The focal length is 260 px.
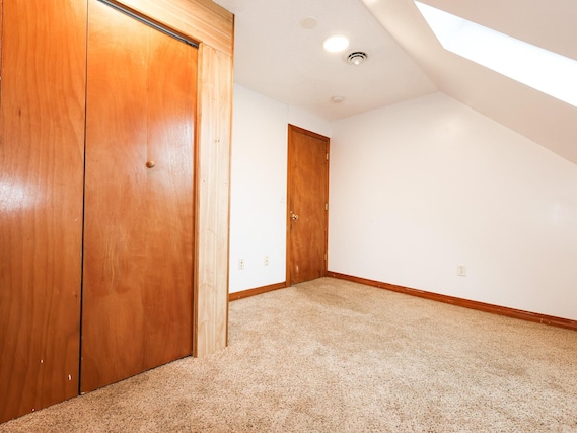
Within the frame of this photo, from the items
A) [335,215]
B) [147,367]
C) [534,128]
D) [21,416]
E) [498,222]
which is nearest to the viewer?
[21,416]

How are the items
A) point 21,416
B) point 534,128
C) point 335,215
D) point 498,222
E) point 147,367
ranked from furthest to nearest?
point 335,215 → point 498,222 → point 534,128 → point 147,367 → point 21,416

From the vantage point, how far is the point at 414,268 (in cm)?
313

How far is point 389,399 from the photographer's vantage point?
4.27 feet

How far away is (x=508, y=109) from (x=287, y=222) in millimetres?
2385

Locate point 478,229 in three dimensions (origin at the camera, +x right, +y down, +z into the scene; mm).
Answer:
(1934, 134, 2715)

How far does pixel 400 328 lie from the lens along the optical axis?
7.13 ft

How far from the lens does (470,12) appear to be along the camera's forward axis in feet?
4.40

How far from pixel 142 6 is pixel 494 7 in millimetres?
1730

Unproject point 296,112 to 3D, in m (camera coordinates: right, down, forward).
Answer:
(0.10, -1.41, 3.49)

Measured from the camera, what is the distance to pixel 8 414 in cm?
106

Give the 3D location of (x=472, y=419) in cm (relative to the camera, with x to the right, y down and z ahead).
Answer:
(82, 91, 119)

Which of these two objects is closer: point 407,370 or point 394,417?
point 394,417

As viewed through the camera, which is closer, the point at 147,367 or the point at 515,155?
the point at 147,367

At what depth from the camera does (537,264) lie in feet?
7.91

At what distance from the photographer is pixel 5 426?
103 centimetres

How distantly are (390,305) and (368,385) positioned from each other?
1.47 meters

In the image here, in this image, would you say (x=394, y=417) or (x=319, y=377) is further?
(x=319, y=377)

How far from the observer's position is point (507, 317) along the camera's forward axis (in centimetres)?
250

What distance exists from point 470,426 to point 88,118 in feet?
7.37

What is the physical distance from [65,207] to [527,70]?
110 inches

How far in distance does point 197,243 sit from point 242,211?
1349mm

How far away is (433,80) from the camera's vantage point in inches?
106
